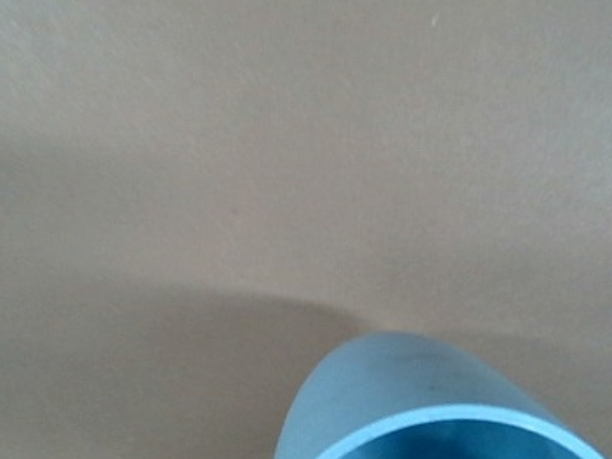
Where along the depth axis is the cup at pixel (444,444), counting from the camera? Round it.
=> 9 inches
How far apart are the cup at pixel (444,444) and the surface at (226,26) in real space, point to point? Round it.
=> 6 inches
depth of the surface at (164,113)
Round it.
=> 9 inches
